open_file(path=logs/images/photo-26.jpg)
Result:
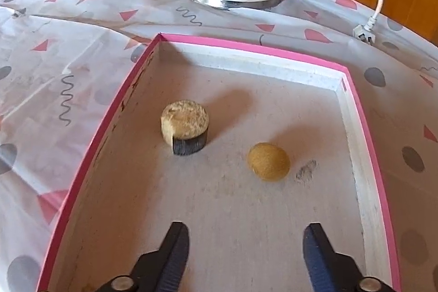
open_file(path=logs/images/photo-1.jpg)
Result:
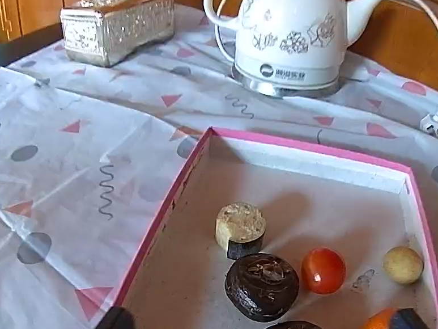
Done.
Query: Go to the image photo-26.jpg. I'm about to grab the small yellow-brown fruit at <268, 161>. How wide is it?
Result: 1.0 inches
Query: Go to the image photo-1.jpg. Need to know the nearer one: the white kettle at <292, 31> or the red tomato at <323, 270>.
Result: The red tomato
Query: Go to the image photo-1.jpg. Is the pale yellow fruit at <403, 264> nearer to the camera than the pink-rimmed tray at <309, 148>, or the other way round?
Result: The pale yellow fruit
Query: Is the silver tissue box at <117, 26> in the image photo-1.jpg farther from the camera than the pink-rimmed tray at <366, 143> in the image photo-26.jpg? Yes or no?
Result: Yes
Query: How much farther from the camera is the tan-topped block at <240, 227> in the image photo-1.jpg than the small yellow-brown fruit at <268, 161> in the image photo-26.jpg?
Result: 1.7 inches
